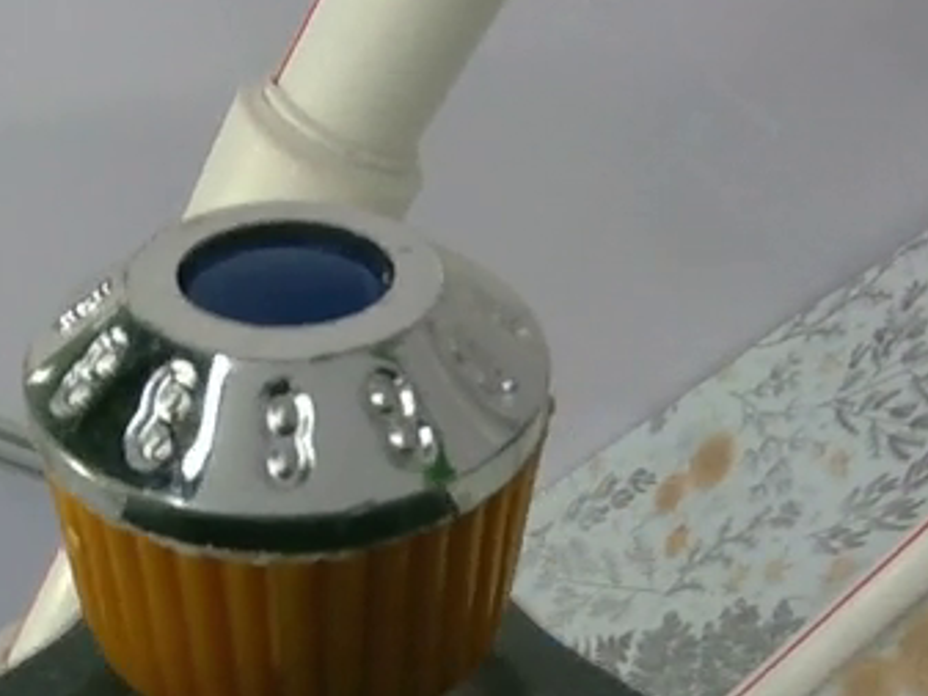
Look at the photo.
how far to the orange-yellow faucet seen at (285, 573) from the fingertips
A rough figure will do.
Roughly 7 centimeters
